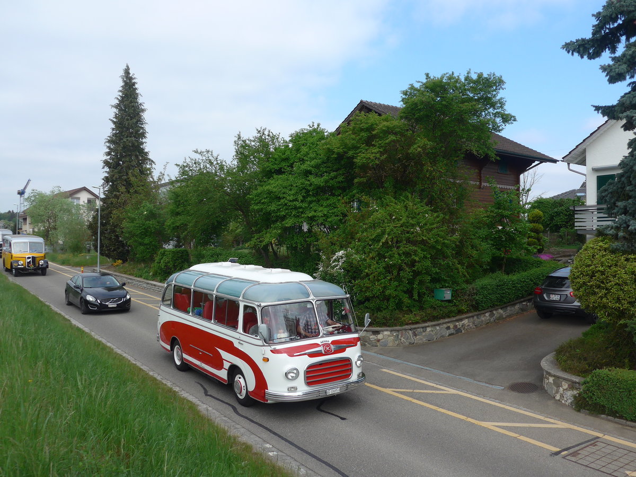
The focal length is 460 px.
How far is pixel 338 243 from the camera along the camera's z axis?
51.1 ft

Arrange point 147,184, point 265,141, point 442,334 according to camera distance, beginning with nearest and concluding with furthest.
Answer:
point 442,334
point 265,141
point 147,184

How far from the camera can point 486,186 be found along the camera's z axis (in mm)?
26594

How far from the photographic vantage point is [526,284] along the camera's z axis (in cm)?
1694

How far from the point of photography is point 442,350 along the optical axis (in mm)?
12688

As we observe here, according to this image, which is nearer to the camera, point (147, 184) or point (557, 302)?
point (557, 302)

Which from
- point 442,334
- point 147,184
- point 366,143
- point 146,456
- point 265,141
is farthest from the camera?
point 147,184

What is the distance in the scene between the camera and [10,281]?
25.3 m

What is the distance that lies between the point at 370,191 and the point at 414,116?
3270mm

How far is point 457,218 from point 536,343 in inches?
201

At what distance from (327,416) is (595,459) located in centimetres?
410

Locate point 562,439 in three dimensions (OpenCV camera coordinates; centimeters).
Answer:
(382, 315, 716)

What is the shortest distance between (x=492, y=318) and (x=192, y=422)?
1197 cm

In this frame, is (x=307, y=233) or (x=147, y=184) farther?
(x=147, y=184)

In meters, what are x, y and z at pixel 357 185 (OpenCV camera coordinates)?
(1.57, -2.12, 18.19)

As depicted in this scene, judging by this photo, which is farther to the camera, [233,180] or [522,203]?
[233,180]

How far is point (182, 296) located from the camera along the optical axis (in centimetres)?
1107

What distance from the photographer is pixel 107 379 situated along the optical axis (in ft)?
22.9

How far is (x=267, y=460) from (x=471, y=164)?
23.0 m

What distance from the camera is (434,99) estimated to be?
16859 millimetres

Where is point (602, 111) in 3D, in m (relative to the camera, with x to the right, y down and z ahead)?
(5.90, -2.64, 9.46)

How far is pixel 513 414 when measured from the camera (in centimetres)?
827

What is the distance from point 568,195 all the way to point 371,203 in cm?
3847
